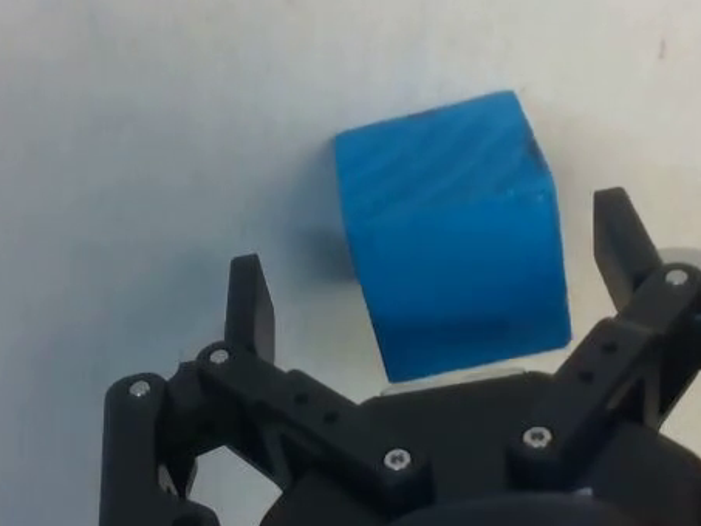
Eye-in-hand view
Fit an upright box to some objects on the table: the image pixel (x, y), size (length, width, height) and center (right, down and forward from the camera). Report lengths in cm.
blue wooden cube: [451, 215]; [4.7, 4.7, 5.7]; [2.6, -0.9, 24.9] cm

